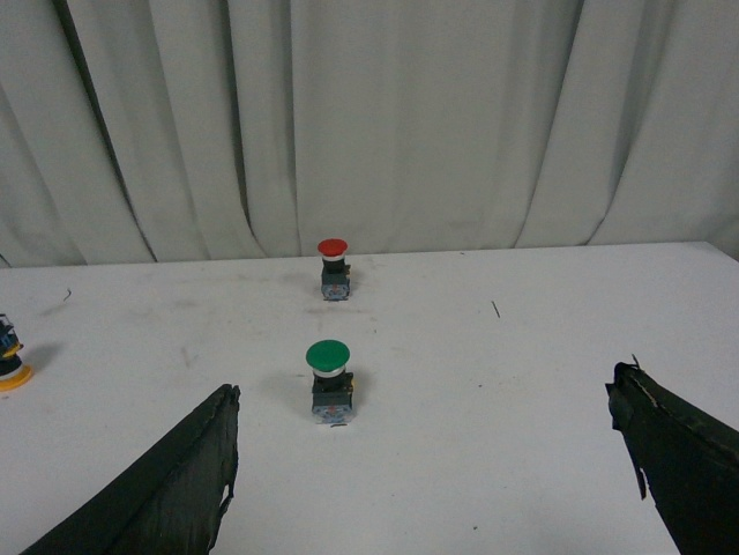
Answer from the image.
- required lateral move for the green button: Left
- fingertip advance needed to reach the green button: 0.240 meters
